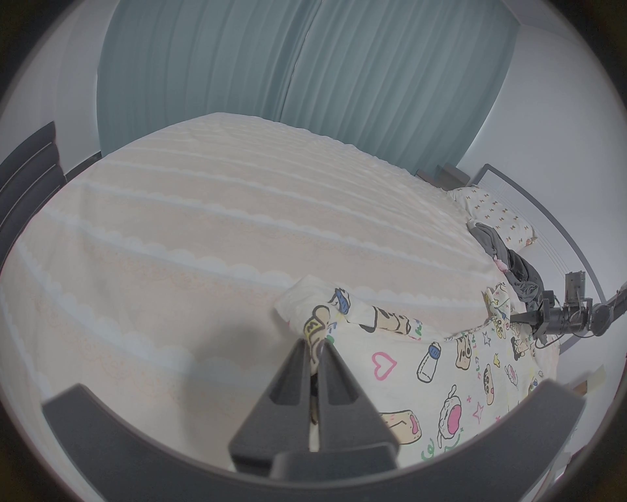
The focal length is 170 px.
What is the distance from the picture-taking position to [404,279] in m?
0.200

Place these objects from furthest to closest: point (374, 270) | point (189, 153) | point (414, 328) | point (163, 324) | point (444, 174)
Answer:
point (444, 174) > point (189, 153) > point (374, 270) > point (414, 328) > point (163, 324)

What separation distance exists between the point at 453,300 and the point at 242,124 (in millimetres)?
835

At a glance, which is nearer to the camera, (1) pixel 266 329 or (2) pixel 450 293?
(1) pixel 266 329

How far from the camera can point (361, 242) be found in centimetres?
22.5

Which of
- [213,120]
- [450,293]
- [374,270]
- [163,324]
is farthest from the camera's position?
[213,120]

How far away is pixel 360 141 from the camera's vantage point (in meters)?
1.126

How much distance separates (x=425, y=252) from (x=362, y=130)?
120.3cm

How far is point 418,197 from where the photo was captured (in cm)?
52.7

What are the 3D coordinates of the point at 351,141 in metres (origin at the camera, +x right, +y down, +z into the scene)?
(0.294, -0.824, 1.113)

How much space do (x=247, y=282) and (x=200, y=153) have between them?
1.015 ft

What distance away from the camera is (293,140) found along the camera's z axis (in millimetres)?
537

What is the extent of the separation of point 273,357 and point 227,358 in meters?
0.030

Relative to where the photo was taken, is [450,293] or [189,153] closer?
[450,293]

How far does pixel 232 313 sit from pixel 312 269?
83 millimetres

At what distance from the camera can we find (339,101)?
90.4cm

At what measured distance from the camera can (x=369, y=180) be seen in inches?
18.12

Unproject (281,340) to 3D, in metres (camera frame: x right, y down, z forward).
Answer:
(-0.022, 0.063, 0.110)

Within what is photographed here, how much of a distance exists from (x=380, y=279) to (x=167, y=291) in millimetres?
206

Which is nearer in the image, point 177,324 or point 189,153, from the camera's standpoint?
point 177,324

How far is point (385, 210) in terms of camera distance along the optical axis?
1.095 feet

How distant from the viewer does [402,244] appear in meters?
0.258

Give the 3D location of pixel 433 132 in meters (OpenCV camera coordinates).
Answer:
(1.035, -1.010, 1.062)
